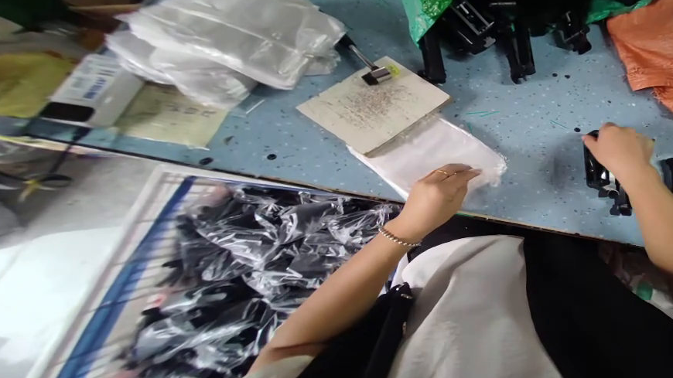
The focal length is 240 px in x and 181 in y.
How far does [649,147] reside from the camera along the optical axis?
0.17m

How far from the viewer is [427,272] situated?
45.6cm

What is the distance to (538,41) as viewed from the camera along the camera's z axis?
0.33 meters

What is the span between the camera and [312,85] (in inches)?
20.01

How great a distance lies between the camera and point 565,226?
0.977ft

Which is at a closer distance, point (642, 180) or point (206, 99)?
point (642, 180)

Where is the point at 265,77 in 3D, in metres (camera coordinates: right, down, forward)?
(-0.099, -0.225, 0.479)

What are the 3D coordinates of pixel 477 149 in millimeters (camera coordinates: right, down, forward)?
(195, -79, 360)

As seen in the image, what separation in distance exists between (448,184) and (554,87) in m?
0.33

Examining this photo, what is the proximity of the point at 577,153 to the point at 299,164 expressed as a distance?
1.553ft

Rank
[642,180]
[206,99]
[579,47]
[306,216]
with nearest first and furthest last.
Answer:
[642,180]
[579,47]
[206,99]
[306,216]

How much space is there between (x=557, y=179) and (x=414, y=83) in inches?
13.06

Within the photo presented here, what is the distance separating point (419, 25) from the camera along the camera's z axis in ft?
1.24

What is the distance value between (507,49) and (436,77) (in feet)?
0.52

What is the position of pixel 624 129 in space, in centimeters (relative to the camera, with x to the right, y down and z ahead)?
(35.1, -10.1, 19.2)

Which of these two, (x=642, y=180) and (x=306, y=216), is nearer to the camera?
(x=642, y=180)

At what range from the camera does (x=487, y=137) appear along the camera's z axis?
0.37 metres

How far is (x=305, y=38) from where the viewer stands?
453mm

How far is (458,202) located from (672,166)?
40.4 centimetres

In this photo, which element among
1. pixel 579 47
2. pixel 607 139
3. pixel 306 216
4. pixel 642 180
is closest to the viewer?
pixel 642 180

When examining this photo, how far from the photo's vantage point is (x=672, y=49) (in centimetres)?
16.3

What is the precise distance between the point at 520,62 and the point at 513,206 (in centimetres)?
33.9
